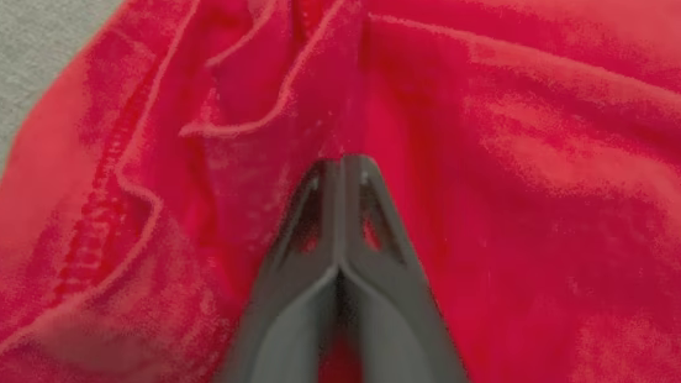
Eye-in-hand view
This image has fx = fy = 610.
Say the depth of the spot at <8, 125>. 6.4 in.
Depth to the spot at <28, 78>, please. 6.8 in.
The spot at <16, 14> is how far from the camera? 7.5 in.
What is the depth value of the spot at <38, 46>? 7.2 in.
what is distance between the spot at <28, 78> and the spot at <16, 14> 1.3 in.
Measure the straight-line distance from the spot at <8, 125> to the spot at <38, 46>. 1.3 in.
